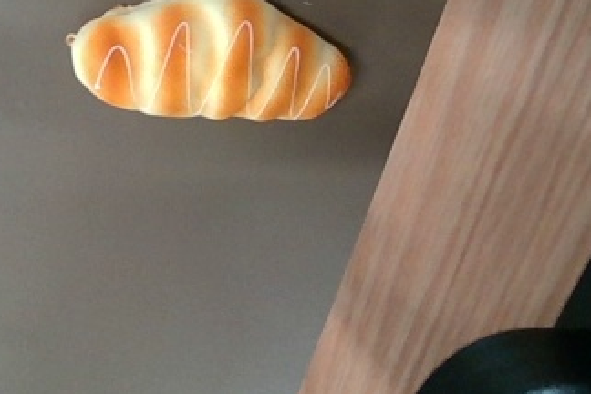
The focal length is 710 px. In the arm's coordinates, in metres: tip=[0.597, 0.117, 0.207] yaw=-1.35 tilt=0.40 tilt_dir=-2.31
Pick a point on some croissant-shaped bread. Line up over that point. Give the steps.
Croissant-shaped bread: pixel (210, 53)
Spot straight below the gripper: (130, 72)
Offset right in the picture ≈ 0.036 m
Offset up in the picture ≈ 0.006 m
Picture right, in the arm's axes = (cos(yaw), sin(yaw)) = (cos(-1.35), sin(-1.35)) = (0.219, -0.976)
Picture up, in the arm's axes = (-sin(yaw), cos(yaw)) = (0.976, 0.219)
Move = offset right · picture right + offset up · picture up = 0.036 · (0.219, -0.976) + 0.006 · (0.976, 0.219) = (0.014, -0.034) m
Target = tip + move = (0.597, 0.117) + (0.014, -0.034) = (0.611, 0.083) m
Distance to move = √(0.014² + (-0.034)²) = 0.037 m
Lined up before moving (within 0.02 m)? 0.037 ≥ 0.02, so no
